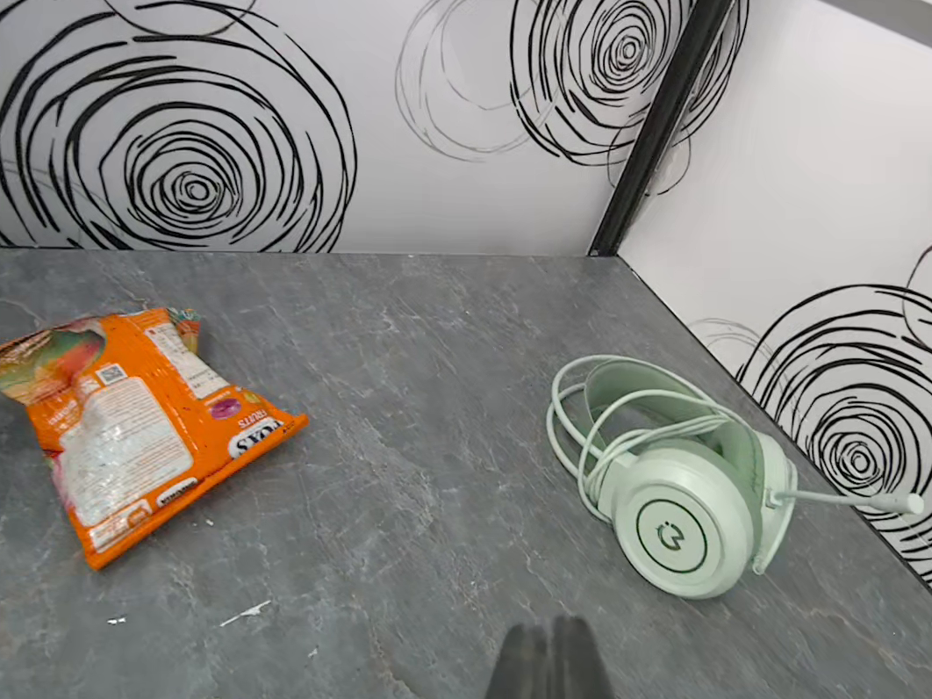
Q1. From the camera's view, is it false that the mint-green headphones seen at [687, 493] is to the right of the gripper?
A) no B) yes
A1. A) no

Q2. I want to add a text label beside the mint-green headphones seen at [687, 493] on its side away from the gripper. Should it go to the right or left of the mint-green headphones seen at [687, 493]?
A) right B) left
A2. A) right

